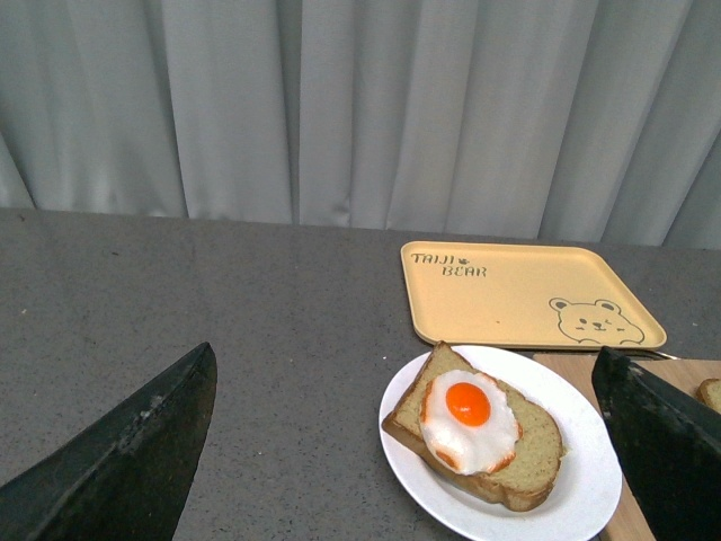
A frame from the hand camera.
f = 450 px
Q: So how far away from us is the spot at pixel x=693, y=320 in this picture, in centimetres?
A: Approximately 59.2 centimetres.
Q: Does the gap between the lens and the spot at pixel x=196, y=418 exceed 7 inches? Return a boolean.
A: False
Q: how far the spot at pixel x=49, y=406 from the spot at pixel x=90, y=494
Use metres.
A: Approximately 0.448 metres.
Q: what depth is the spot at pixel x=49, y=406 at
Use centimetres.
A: Approximately 41.7 centimetres.
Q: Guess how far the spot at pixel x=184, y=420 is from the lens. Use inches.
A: Approximately 3.2 inches.
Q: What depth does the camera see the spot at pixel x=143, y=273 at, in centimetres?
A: Approximately 61.0 centimetres.
